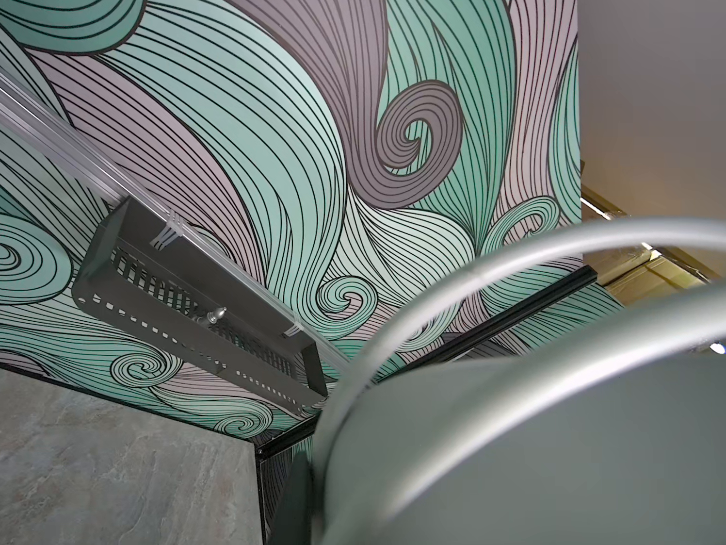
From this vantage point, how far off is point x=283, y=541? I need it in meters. 0.059
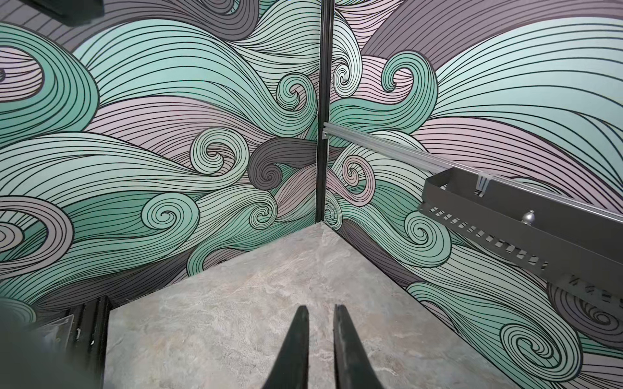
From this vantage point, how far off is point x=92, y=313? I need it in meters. 0.574
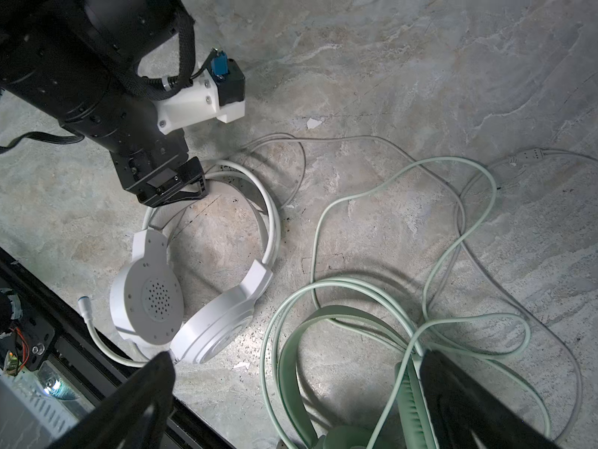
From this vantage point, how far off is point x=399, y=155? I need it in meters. 0.324
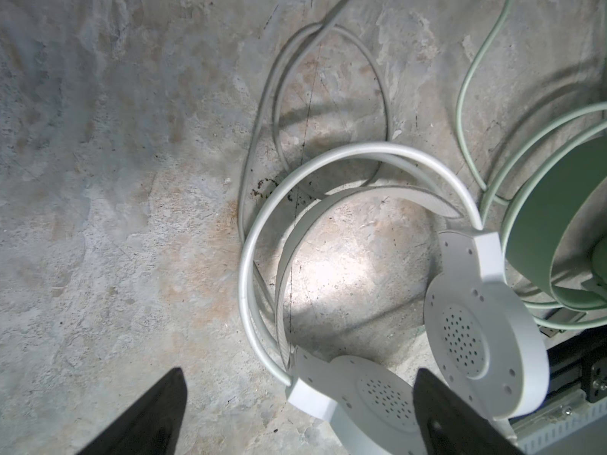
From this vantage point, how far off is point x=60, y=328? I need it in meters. 0.181
